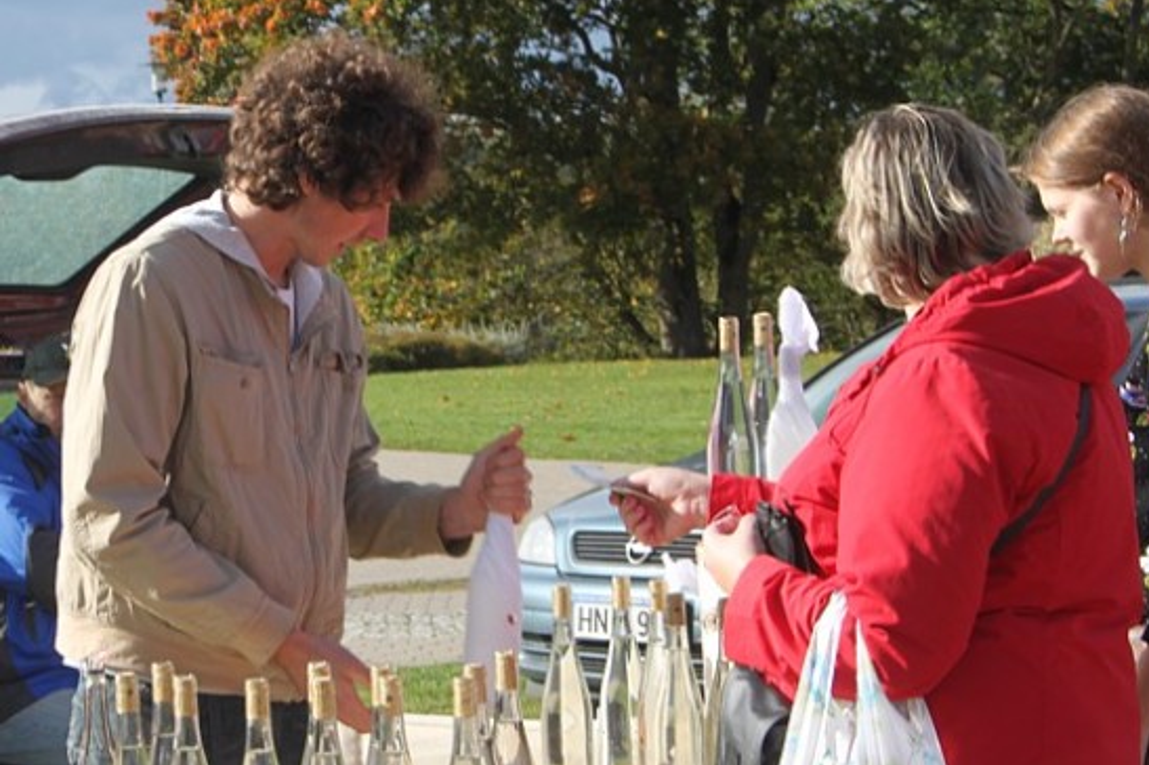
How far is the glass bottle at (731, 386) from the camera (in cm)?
371.9
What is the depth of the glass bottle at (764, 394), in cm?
375.2
